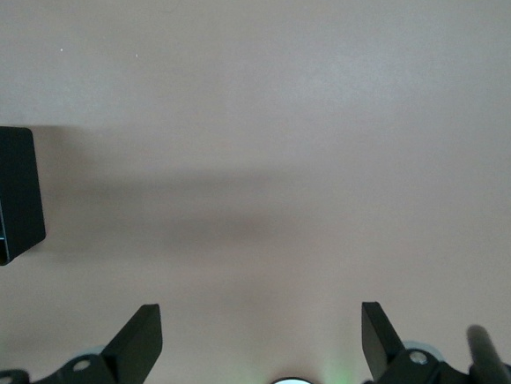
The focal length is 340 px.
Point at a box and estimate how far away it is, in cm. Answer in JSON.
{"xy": [20, 192], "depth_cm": 59.8}
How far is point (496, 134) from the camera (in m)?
0.608
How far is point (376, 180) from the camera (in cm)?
63.5
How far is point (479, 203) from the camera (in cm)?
63.3
